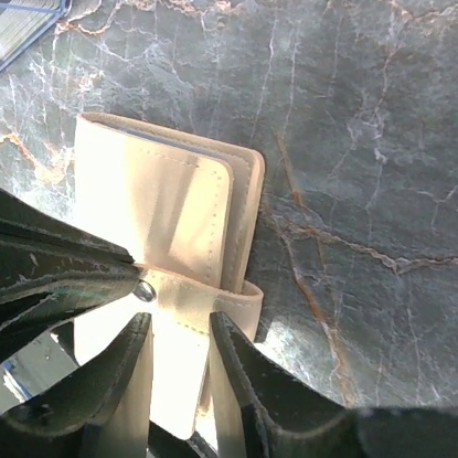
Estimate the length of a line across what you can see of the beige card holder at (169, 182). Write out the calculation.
Physical size ≈ 10.9 cm
Edge pixels: (164, 427), (169, 129)
Size in pixels = √((169 − 164)² + (427 − 129)²) = 298 px
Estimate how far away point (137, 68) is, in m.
0.165
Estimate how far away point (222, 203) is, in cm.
14.0
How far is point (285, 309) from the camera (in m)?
0.147
